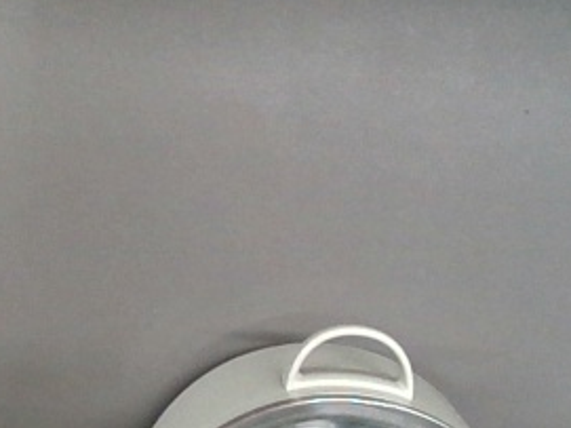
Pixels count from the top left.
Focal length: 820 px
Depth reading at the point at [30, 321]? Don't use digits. Five hundred fifty-three millimetres.
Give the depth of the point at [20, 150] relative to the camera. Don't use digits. Five hundred forty-four millimetres.
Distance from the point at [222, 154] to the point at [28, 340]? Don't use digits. One hundred eighty-eight millimetres.
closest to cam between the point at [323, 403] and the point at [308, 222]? The point at [323, 403].
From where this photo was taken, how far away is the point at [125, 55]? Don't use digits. Five hundred fifty millimetres.
